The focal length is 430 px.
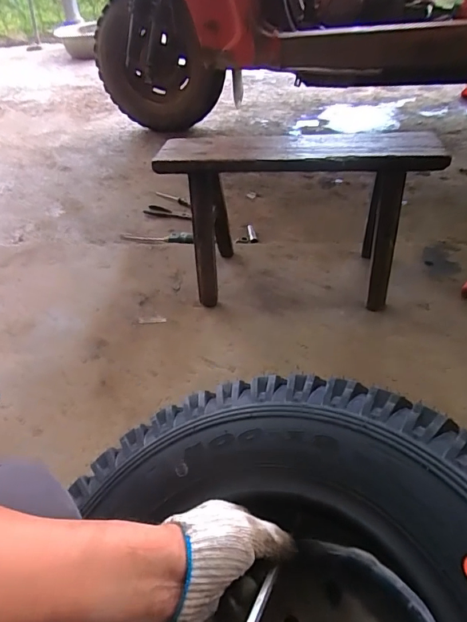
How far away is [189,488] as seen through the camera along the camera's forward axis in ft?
1.384

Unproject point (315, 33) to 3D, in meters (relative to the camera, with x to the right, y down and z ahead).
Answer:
(0.238, -0.809, 1.259)

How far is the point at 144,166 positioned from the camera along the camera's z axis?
1591 millimetres

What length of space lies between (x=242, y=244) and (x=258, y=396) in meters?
0.782

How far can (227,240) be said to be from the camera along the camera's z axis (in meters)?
1.082

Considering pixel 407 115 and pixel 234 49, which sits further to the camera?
pixel 407 115

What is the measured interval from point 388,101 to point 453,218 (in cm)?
115.3

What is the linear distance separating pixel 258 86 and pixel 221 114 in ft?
1.405

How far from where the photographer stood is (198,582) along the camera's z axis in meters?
0.320

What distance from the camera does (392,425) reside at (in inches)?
14.97

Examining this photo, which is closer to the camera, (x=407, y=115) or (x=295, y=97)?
(x=407, y=115)

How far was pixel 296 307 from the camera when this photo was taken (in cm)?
95.4

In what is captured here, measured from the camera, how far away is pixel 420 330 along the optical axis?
874mm

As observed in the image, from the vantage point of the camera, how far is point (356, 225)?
3.895 ft

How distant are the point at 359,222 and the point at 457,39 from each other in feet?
1.922

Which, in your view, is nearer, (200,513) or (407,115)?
(200,513)

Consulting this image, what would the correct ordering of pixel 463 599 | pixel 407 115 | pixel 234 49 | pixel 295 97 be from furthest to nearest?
pixel 295 97
pixel 407 115
pixel 234 49
pixel 463 599

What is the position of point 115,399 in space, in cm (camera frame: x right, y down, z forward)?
(-21.4, 16.1, 78.2)

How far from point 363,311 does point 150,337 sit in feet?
1.515

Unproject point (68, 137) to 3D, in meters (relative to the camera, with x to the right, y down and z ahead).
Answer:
(-0.746, -0.788, 1.961)

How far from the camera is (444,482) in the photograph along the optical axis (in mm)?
336

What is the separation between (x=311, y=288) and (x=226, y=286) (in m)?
0.195

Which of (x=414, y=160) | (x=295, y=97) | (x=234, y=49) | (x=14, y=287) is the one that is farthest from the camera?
(x=295, y=97)
